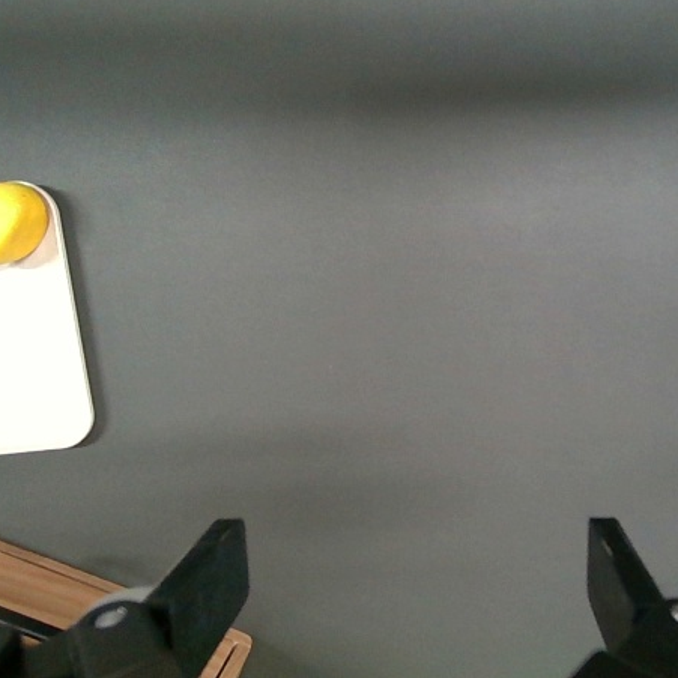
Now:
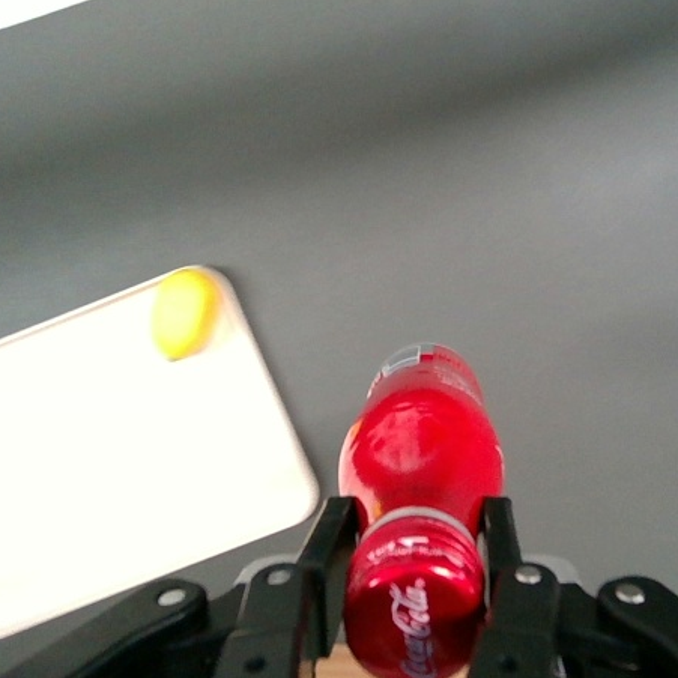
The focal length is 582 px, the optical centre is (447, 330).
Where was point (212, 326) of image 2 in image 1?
[29, 244]
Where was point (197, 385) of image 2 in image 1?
[8, 292]
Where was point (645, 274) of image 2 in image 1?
[448, 312]
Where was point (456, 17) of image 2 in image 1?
[334, 26]
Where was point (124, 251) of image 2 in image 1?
out of view
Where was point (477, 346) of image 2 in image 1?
[274, 332]
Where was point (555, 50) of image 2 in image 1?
[418, 83]
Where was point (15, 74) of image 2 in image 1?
out of view
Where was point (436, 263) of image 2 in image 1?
[257, 246]
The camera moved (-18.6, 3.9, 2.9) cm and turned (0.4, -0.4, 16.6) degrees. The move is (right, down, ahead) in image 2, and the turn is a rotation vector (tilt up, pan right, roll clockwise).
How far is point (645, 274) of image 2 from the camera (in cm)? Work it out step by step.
Match in image 1: (448, 312)
Lens distortion: small
With the camera's turn undone = (448, 312) rotated by (-0.4, 0.4, -16.6) degrees = (447, 316)
Shift in x = 447 - 645 = -198 px
Pixels from centre = 447 - 447 = 0 px
Depth = (focal length * move right - pixels from centre * move ahead) / shift = (582 * (-18.6) - 0 * 2.9) / (-198) = (-10825.2 - 0) / (-198) = -10825.2 / (-198) = 54.7 cm
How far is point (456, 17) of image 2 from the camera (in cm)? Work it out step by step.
Match in image 1: (334, 26)
Lens distortion: small
With the camera's turn undone = (334, 26) rotated by (-0.4, 0.4, -16.6) degrees = (257, 76)
Shift in x = 257 - 456 = -199 px
Pixels from centre = 257 - 447 = -190 px
Depth = (focal length * move right - pixels from centre * move ahead) / shift = (582 * (-18.6) - (-190) * 2.9) / (-199) = (-10825.2 - (-551)) / (-199) = -10274.2 / (-199) = 51.6 cm
